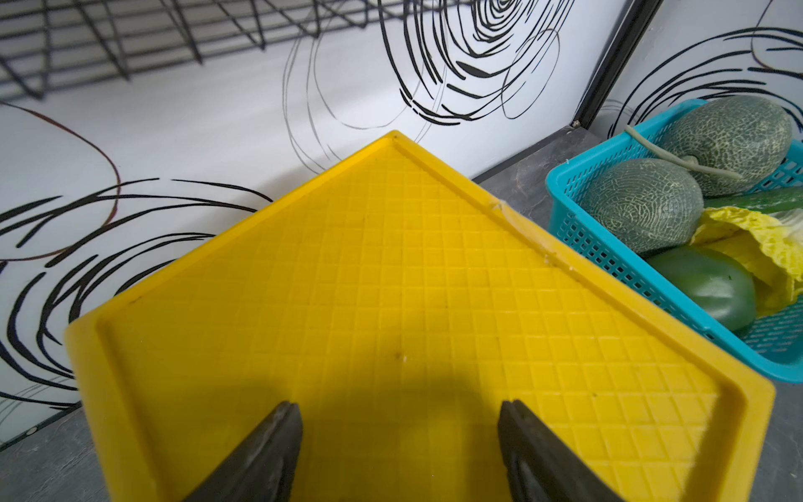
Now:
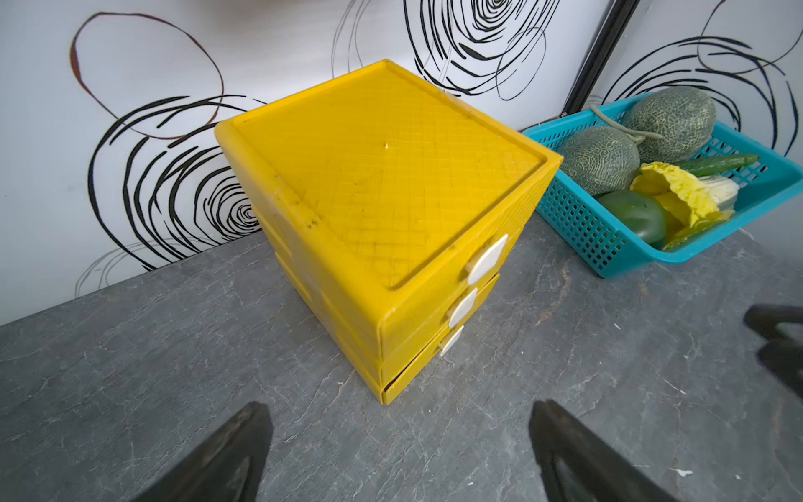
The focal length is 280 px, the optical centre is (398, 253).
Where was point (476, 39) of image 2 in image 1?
[477, 53]
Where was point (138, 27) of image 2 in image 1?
out of view
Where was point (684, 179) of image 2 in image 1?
[772, 231]
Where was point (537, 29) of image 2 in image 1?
[550, 31]
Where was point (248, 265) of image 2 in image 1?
hidden
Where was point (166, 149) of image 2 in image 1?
[43, 270]
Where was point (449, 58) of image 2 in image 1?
[445, 81]
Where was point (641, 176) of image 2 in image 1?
[707, 224]
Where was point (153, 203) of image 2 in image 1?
[44, 337]
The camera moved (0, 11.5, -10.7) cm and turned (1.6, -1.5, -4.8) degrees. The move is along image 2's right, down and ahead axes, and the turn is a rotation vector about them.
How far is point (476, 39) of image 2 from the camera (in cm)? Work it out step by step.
Same point in image 1: (477, 53)
Lens distortion: small, but non-square pixels can throw off triangulation
Depth by eye ≈ 46.1 cm
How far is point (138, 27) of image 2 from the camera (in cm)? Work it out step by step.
Same point in image 1: out of view, so can't triangulate
Depth by eye ≈ 27.0 cm
